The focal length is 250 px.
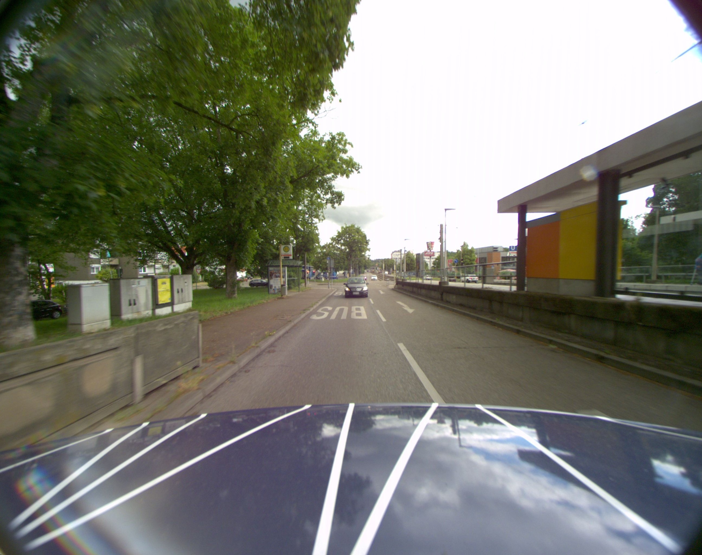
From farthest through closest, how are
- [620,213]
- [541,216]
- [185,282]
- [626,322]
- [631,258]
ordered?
1. [631,258]
2. [185,282]
3. [541,216]
4. [620,213]
5. [626,322]

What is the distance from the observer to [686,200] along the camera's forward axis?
22501 millimetres

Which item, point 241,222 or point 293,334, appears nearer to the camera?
point 293,334

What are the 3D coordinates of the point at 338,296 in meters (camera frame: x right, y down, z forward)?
(-1.24, 1.38, 21.23)

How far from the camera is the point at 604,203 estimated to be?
15.1 ft

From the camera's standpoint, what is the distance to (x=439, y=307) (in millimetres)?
11771

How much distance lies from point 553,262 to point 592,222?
123 centimetres

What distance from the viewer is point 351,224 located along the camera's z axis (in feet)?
214

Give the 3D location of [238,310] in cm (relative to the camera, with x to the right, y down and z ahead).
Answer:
(-497, 130, 1075)

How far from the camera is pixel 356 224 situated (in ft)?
219

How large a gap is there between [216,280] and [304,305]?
82.8 ft

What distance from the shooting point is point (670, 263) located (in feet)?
118

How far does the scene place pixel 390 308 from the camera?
13092 mm

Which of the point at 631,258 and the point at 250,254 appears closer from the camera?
the point at 250,254

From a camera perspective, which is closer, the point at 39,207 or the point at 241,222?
the point at 39,207

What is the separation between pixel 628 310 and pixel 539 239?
8.28 ft

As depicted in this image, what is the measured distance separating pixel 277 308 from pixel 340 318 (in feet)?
12.3

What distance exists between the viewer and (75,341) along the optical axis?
5168mm

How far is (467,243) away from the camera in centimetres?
5859

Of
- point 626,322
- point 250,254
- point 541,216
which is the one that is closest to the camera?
point 626,322

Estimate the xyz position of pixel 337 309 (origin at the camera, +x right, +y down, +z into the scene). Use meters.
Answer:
(-0.78, 1.54, 12.90)

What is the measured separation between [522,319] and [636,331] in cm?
284

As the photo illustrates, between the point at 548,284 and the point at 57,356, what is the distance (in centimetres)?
1033
